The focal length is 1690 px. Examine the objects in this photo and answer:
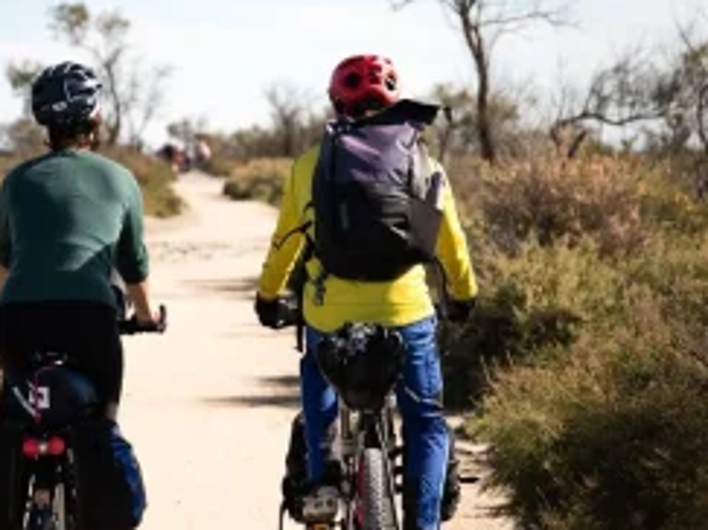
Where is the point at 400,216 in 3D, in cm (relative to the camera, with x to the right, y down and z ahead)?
(17, -18, 618)

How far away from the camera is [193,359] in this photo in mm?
17601

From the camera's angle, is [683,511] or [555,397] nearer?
[683,511]

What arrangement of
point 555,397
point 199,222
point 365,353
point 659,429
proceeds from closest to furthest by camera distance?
point 365,353
point 659,429
point 555,397
point 199,222

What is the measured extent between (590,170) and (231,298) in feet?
26.0

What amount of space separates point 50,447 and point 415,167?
66.3 inches

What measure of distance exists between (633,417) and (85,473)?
2620 mm

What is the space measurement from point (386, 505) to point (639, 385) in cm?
236

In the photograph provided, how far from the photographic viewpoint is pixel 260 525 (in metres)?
9.61

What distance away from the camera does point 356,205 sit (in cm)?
617

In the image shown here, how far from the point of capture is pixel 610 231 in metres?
17.2

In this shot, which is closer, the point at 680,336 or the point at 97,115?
the point at 97,115

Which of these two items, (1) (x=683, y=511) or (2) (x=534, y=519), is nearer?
(1) (x=683, y=511)

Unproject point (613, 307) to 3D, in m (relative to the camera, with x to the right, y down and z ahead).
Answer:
(2.05, 0.33, 13.47)

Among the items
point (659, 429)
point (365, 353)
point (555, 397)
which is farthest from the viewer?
point (555, 397)

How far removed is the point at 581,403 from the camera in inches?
338

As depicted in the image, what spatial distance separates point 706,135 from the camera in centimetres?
2842

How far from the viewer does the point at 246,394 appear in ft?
49.8

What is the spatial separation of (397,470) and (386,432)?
39cm

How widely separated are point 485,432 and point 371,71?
16.7 ft

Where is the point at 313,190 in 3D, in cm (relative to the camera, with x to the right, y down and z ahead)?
(-15, -28, 628)

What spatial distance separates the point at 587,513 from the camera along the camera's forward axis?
291 inches

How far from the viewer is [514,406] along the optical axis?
1014 centimetres
